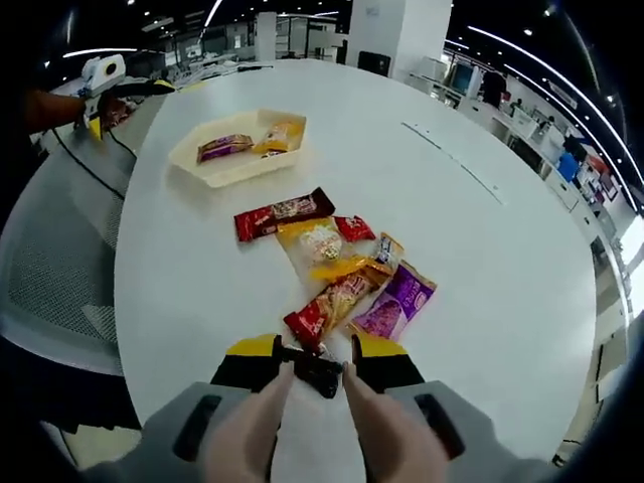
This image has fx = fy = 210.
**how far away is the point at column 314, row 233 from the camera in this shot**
7.2 in

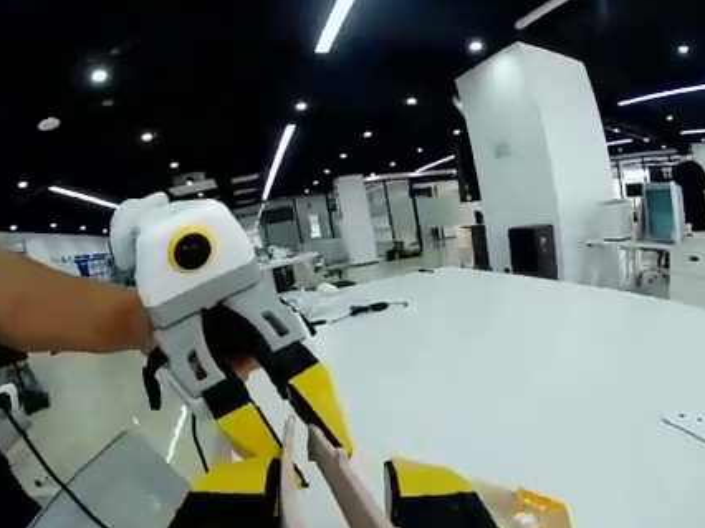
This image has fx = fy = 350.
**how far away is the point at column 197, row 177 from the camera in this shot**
227.3 in

